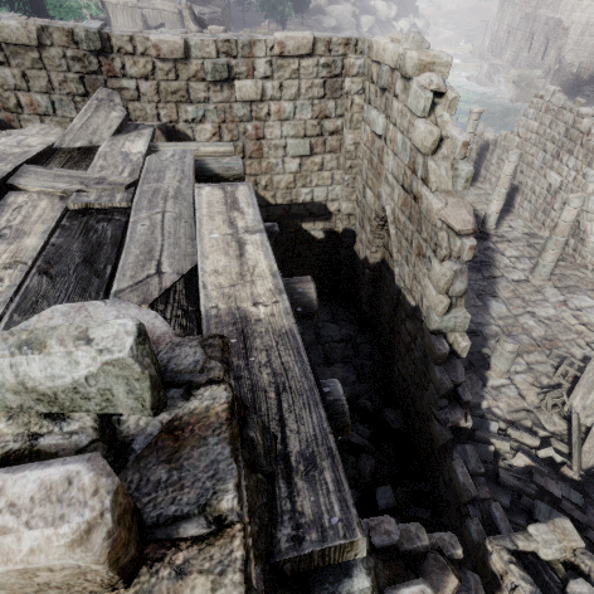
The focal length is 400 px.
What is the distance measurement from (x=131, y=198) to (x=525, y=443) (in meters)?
9.05

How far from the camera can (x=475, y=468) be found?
6.65 m

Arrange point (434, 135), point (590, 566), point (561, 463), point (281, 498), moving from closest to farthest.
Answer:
point (281, 498) < point (590, 566) < point (434, 135) < point (561, 463)

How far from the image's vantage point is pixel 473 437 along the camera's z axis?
8.46 metres

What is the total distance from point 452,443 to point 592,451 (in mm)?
4373

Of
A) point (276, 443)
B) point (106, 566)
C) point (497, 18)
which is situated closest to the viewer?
point (106, 566)

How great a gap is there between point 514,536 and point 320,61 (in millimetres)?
9803

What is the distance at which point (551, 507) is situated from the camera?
709 centimetres

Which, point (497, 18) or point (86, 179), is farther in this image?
point (497, 18)

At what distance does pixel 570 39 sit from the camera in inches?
2561

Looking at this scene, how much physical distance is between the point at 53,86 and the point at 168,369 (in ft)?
30.9

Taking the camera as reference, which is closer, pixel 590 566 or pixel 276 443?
pixel 276 443

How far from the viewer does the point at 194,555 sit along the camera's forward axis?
3.91ft

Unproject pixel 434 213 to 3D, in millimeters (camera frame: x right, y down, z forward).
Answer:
(2315, -1379, 6644)

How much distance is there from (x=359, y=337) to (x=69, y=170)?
7.96 m

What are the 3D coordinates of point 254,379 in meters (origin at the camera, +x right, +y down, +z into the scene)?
(-0.26, 0.52, 2.52)

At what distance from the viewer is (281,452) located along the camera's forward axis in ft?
6.87

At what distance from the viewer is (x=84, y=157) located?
663cm

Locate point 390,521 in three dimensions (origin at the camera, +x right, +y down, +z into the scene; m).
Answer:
(0.81, 1.94, 3.27)

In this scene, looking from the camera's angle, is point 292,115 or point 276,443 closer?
point 276,443

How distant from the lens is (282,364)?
2612mm

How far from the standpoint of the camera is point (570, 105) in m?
15.4

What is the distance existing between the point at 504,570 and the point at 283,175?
370 inches
